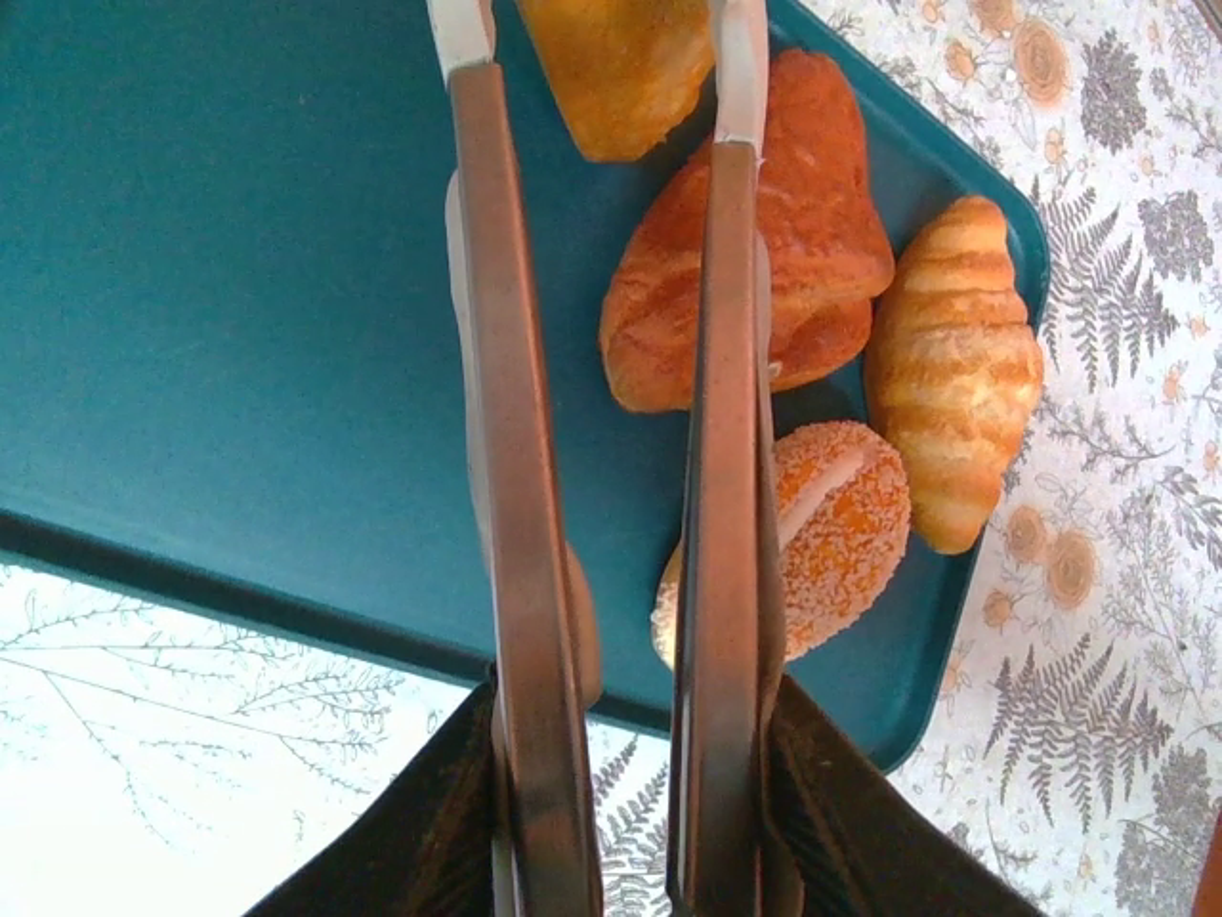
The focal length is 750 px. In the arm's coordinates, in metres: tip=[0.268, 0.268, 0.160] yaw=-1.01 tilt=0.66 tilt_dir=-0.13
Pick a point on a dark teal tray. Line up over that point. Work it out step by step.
Dark teal tray: pixel (231, 381)
Spot straight below the gripper: (629, 714)
Gap right in the picture: about -0.051 m
Gap up in the picture: about 0.060 m
Picture right, in the arm's axes = (cos(yaw), sin(yaw)) = (cos(-1.01), sin(-1.01)) = (0.532, -0.847)
Picture up, in the arm's axes = (-sin(yaw), cos(yaw)) = (0.847, 0.532)
Move = gap right * picture right + gap up * picture up = -0.051 * (0.532, -0.847) + 0.060 * (0.847, 0.532) = (0.024, 0.075) m
New position = tip + move = (0.268, 0.268) + (0.024, 0.075) = (0.292, 0.343) m
Length of the move = sqrt(0.024^2 + 0.075^2) = 0.079 m
Lined up before the move (within 0.02 m)? 0.079 >= 0.02, so no
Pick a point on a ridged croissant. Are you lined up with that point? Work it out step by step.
Ridged croissant: pixel (951, 352)
Spot straight below the gripper: (629, 714)
Gap right in the picture: about 0.187 m
Gap up in the picture: about 0.075 m
Picture right, in the arm's axes = (cos(yaw), sin(yaw)) = (cos(-1.01), sin(-1.01)) = (0.532, -0.847)
Picture up, in the arm's axes = (-sin(yaw), cos(yaw)) = (0.847, 0.532)
Move = gap right * picture right + gap up * picture up = 0.187 * (0.532, -0.847) + 0.075 * (0.847, 0.532) = (0.163, -0.118) m
New position = tip + move = (0.268, 0.268) + (0.163, -0.118) = (0.431, 0.150) m
Length of the move = sqrt(0.163^2 + (-0.118)^2) = 0.201 m
Lined up (within 0.02 m)? 0.201 >= 0.02, so no
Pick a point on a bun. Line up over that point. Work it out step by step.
Bun: pixel (842, 488)
Spot straight below the gripper: (629, 714)
Gap right in the picture: about 0.125 m
Gap up in the picture: about 0.026 m
Picture right, in the arm's axes = (cos(yaw), sin(yaw)) = (cos(-1.01), sin(-1.01)) = (0.532, -0.847)
Picture up, in the arm's axes = (-sin(yaw), cos(yaw)) = (0.847, 0.532)
Move = gap right * picture right + gap up * picture up = 0.125 * (0.532, -0.847) + 0.026 * (0.847, 0.532) = (0.089, -0.092) m
New position = tip + move = (0.268, 0.268) + (0.089, -0.092) = (0.357, 0.176) m
Length of the move = sqrt(0.089^2 + (-0.092)^2) = 0.128 m
Lined up before the move (within 0.02 m)? 0.128 >= 0.02, so no
